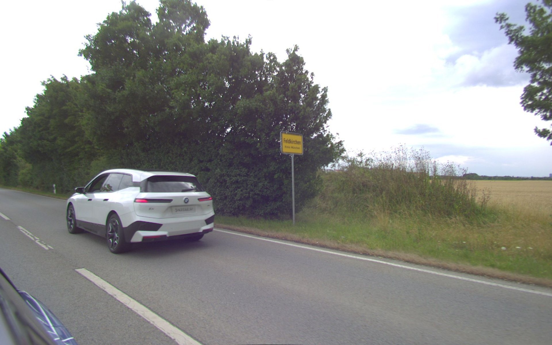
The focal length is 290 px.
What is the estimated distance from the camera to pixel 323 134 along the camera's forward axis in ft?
33.5

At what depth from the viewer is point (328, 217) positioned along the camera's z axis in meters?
13.1

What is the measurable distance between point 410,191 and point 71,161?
2483 cm

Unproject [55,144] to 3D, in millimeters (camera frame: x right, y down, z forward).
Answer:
(-17747, -2141, 23488)

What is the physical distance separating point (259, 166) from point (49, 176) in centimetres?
2834

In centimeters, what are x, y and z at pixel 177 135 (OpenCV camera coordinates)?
(-417, -154, 1270)

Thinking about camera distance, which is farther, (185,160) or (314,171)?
(185,160)

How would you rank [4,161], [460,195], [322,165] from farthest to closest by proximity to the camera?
[4,161]
[460,195]
[322,165]

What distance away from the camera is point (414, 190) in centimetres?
1273

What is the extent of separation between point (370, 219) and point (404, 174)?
3093mm

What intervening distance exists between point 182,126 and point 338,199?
321 inches

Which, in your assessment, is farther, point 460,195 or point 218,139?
point 460,195

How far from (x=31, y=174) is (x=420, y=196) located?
43.3 meters

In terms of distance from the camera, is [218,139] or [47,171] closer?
[218,139]

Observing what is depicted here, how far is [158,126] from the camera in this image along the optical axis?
11374 mm

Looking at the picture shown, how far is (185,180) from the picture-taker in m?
4.86

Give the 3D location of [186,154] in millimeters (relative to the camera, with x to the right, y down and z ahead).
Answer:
(-3672, -718, 12331)

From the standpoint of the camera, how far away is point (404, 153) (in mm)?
13707

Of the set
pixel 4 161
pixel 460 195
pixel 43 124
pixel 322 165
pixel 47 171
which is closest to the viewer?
pixel 322 165

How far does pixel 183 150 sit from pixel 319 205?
6.86 meters

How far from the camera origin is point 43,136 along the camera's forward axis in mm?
22629

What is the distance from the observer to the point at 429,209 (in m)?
11.6

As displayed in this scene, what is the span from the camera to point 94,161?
71.4 ft
